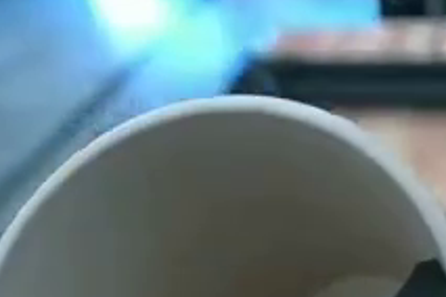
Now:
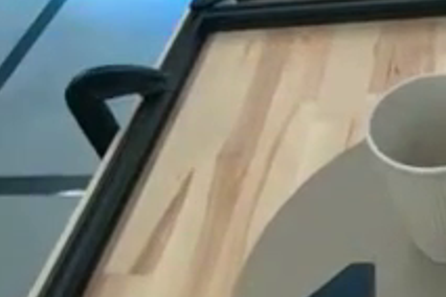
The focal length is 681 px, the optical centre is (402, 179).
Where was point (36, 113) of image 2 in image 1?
hidden
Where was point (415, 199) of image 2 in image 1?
hidden
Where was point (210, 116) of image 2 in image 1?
hidden
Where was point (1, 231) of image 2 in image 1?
hidden
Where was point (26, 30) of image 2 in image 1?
[84, 105]
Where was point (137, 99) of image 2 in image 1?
hidden
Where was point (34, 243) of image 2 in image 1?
out of view
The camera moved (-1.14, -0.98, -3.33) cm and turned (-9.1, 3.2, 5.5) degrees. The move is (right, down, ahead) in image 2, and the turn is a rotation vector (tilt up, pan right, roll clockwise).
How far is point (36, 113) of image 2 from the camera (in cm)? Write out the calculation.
Same point in image 1: hidden, so can't triangulate
Depth ≈ 214.7 cm
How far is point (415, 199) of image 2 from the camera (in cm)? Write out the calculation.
Same point in image 1: hidden, so can't triangulate
Depth ≈ 40.7 cm
